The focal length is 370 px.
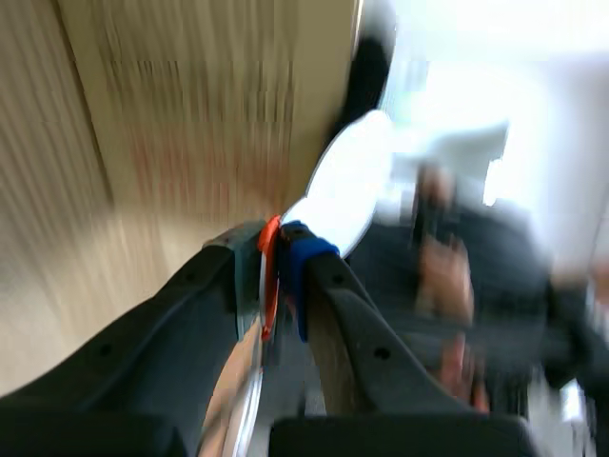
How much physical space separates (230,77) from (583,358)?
899 mm

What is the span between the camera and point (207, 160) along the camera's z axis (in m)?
0.152

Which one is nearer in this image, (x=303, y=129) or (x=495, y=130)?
(x=303, y=129)

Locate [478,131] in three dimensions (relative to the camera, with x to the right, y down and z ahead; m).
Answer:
(1.167, -0.657, 2.573)

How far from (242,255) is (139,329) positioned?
36 millimetres

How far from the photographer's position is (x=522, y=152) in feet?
8.193

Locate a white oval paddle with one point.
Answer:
[346,186]

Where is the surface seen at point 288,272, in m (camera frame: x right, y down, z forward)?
(-0.006, 0.012, 0.099)

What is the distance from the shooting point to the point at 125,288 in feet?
0.682

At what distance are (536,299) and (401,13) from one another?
71.40 inches

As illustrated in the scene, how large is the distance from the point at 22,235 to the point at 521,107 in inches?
114.09

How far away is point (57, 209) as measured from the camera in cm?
14.6

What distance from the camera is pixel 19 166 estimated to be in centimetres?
12.5

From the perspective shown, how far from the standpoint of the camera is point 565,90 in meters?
2.420

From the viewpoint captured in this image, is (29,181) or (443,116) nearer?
(29,181)

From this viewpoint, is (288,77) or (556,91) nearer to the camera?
(288,77)

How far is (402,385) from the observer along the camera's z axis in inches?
2.23

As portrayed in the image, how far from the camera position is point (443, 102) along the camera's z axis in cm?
254.0
